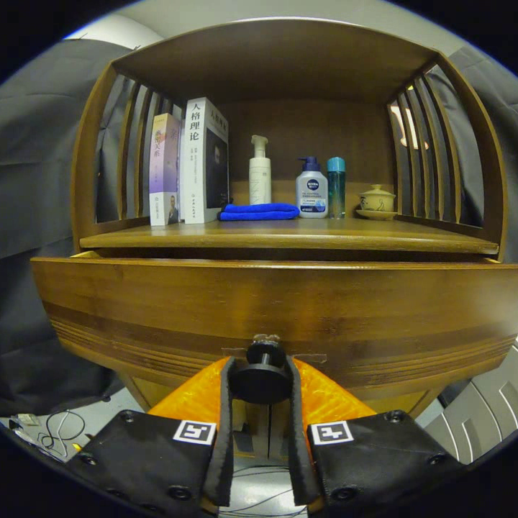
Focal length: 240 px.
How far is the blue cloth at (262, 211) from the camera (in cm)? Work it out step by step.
True size ≈ 13.4 cm
Endpoints: (220, 212), (298, 211)
Size in the image = √((298 − 220)² + (212 − 211)²) = 78 px
Distance from the camera = focal length × true size / size in the image = 240 × 13.4 / 78 = 41.2 cm
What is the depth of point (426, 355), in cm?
15.4
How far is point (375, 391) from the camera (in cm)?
16.3
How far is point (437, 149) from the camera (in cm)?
27.5
